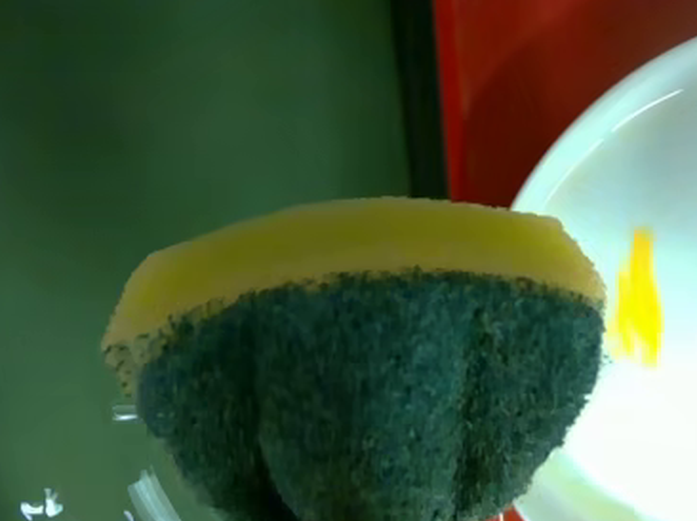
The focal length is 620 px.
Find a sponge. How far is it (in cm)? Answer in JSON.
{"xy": [355, 343], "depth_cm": 6.7}
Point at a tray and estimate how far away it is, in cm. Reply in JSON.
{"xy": [532, 52], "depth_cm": 18.0}
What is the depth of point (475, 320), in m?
0.070
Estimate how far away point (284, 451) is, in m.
0.073
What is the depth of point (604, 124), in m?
0.184
